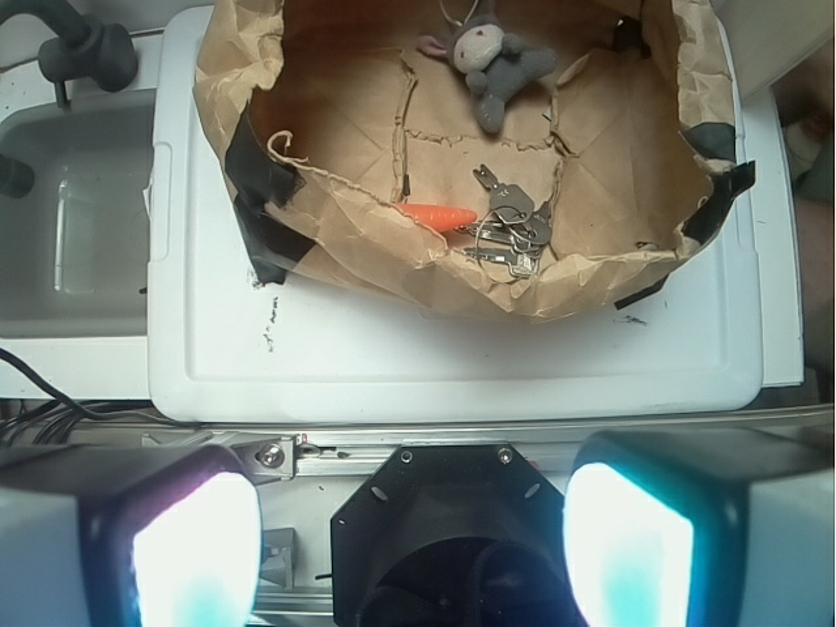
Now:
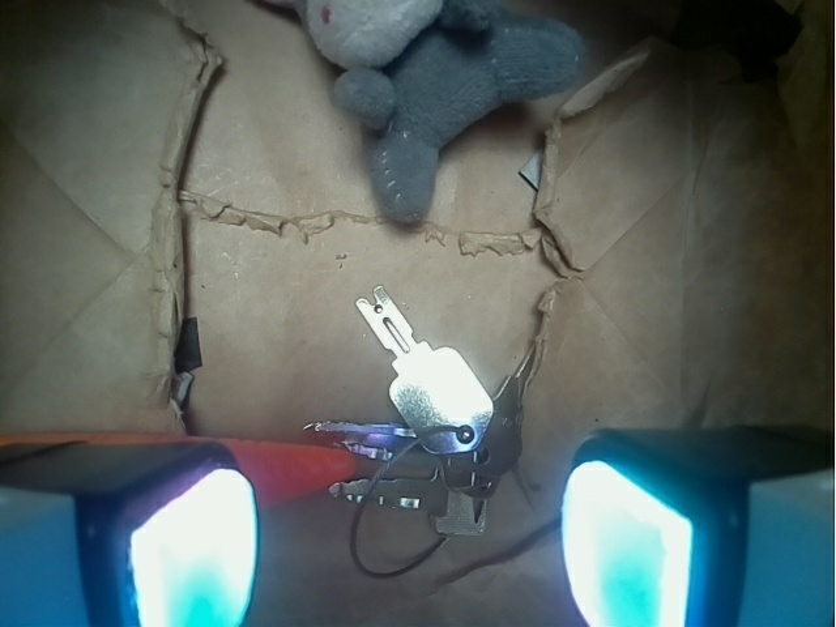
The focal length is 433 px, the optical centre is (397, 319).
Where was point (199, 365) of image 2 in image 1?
[409, 193]
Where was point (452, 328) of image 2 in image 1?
[516, 181]
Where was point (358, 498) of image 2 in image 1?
[477, 256]
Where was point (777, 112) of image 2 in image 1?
[658, 69]
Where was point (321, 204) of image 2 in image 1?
[456, 131]
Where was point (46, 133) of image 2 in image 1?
[350, 107]
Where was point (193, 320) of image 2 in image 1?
[407, 175]
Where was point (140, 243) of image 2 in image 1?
[388, 146]
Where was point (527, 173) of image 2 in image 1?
[546, 114]
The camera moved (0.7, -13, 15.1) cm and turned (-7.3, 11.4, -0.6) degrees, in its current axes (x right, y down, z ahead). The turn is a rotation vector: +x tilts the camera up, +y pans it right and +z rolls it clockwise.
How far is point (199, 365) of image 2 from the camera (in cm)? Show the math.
In image 1: (409, 193)
Lens distortion: small
Without the rotation = (409, 193) rotated by (7.3, -11.4, 0.6) degrees = (322, 128)
Parallax in y = 128 − 365 = -237 px
Pixels from centre = 128 − 319 = -191 px
Depth = (focal length × move down − pixels from centre × move ahead) / parallax = (433 × (-13) − (-191) × 15.1) / (-237) = (-5629 − (-2884.1)) / (-237) = -2744.9 / (-237) = 11.6 cm
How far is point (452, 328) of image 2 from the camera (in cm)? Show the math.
In image 1: (516, 181)
Lens distortion: small
Without the rotation = (516, 181) rotated by (7.3, -11.4, 0.6) degrees = (432, 124)
Parallax in y = 124 − 328 = -204 px
Pixels from centre = 124 − 319 = -195 px
Depth = (focal length × move down − pixels from centre × move ahead) / parallax = (433 × (-13) − (-195) × 15.1) / (-204) = (-5629 − (-2944.5)) / (-204) = -2684.5 / (-204) = 13.2 cm
